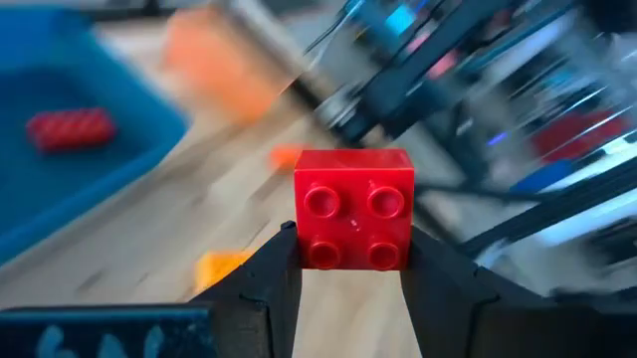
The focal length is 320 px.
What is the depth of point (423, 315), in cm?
8.2
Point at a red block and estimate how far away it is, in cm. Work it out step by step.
Location: (352, 182)
Edges: (354, 149), (354, 268)
Size in pixels = 268 - 149 = 119 px
Actual size ~ 3.4 cm
Distance = focal length * actual size / size in pixels = 320 * 3.4 / 119 = 9.1 cm
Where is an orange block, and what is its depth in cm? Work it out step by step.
Location: (231, 73)
Edges: (172, 18), (270, 105)
Size in pixels = sqrt((270 - 172)**2 + (105 - 18)**2) = 131 px
Actual size ~ 18.6 cm
Distance = focal length * actual size / size in pixels = 320 * 18.6 / 131 = 45.4 cm
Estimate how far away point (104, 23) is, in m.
0.452
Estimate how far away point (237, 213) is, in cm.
41.9
